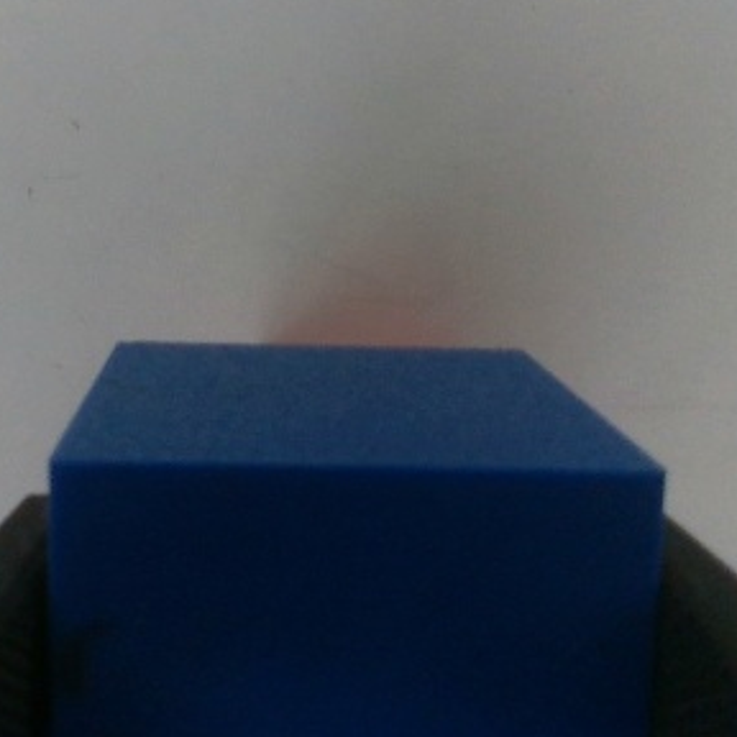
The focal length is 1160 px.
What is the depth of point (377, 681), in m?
0.10
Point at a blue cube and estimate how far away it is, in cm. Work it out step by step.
Pixel: (356, 523)
Opposite edges: (49, 541), (658, 541)
Apparent span = 658 − 49 = 609 px
True span ≈ 5.3 cm
Depth = focal length × true span / apparent span = 1160 × 5.3 / 609 = 10.1 cm
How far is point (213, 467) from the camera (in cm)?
9.9
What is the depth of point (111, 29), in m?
0.27
